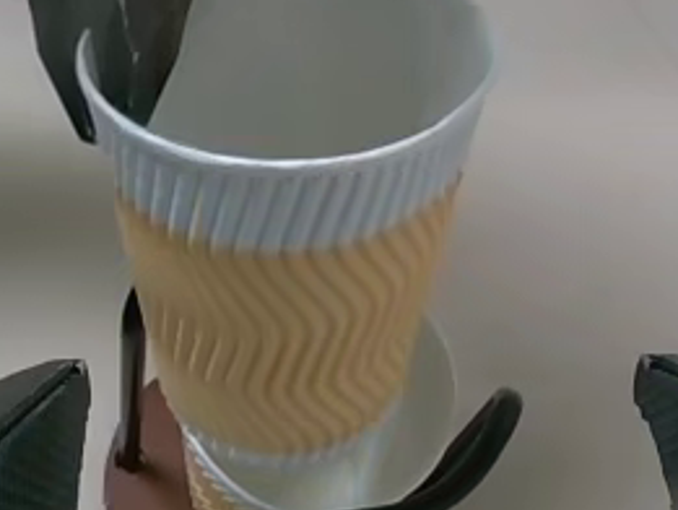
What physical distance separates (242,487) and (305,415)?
0.046m

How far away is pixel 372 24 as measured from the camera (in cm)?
19.6

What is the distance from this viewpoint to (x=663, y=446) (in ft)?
0.329

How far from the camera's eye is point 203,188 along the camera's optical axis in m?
0.155

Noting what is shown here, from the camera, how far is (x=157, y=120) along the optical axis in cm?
19.5

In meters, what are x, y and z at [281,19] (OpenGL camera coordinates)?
(-0.011, 0.045, -0.197)

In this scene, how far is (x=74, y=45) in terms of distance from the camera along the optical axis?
168mm

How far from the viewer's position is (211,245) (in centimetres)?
16.4

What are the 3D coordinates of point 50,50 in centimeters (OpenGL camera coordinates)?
(-4.8, 3.4, -17.0)

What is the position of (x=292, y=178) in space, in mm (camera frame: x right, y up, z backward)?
(-7, 11, -151)

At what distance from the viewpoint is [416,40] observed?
0.193 meters

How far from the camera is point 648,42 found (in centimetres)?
45.3

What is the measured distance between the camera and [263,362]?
7.33 inches
